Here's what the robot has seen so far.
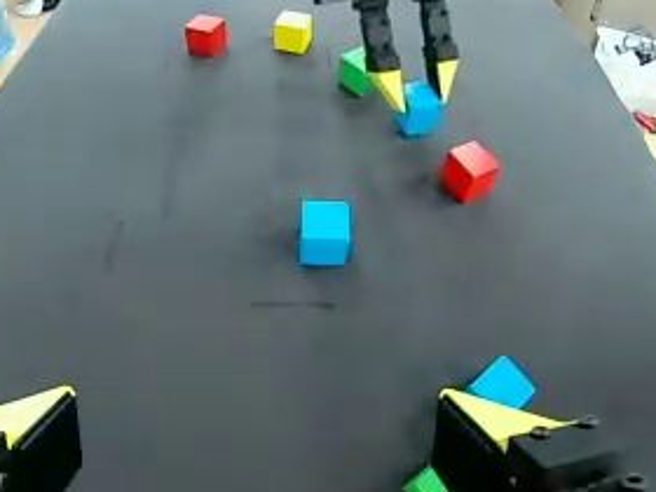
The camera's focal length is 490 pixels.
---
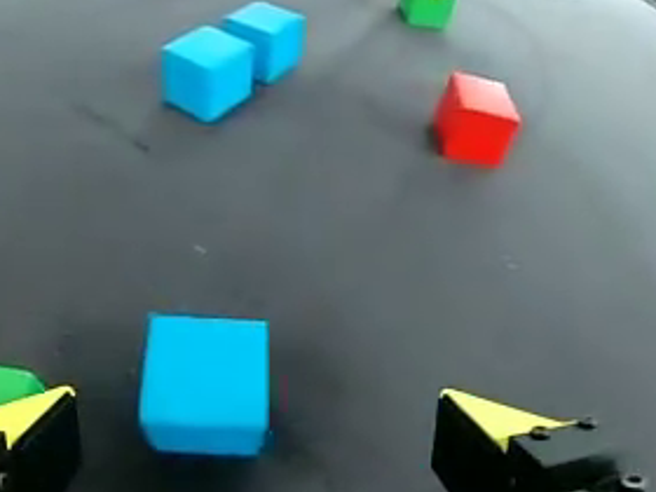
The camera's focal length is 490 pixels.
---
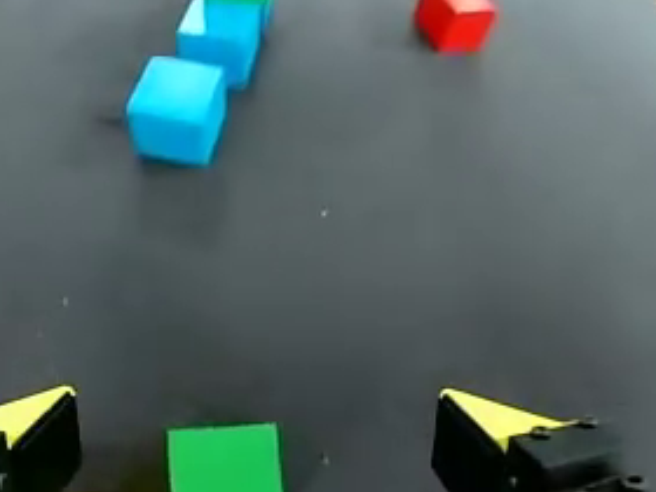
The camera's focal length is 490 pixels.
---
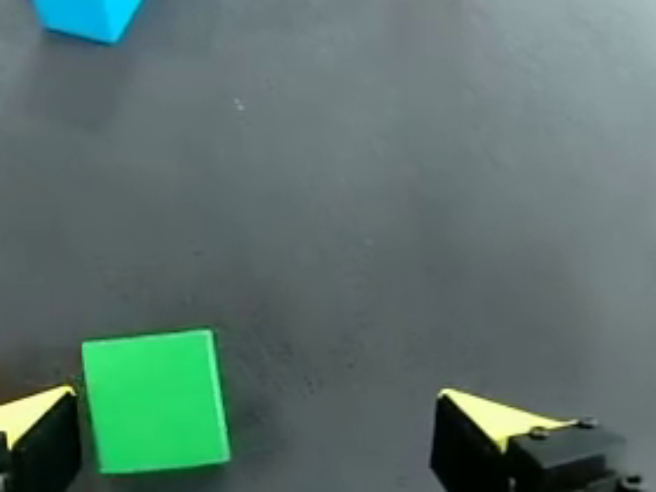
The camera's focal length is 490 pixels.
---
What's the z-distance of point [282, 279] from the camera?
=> 14.5 cm
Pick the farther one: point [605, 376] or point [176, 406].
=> point [605, 376]
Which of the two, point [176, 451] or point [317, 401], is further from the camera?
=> point [317, 401]
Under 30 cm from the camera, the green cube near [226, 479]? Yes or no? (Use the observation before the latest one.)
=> yes
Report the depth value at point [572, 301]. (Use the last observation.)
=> 17.0 cm
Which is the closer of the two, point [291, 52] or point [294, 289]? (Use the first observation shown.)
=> point [294, 289]
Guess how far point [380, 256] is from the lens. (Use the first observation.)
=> 33.8 cm
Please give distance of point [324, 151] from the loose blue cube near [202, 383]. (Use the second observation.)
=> 13.1 cm
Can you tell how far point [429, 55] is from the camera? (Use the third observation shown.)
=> 24.6 cm
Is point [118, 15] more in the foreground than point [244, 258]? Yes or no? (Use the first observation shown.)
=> no
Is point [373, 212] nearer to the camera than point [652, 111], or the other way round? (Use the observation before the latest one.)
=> point [373, 212]
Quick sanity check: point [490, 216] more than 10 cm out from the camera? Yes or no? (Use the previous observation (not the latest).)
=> yes
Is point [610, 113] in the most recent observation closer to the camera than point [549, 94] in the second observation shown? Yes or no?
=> yes
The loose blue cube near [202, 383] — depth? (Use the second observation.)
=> 11.3 cm
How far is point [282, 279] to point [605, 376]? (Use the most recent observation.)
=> 13.1 cm
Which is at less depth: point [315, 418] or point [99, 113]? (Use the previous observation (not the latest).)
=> point [315, 418]
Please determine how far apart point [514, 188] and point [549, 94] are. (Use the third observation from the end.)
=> 11.4 cm
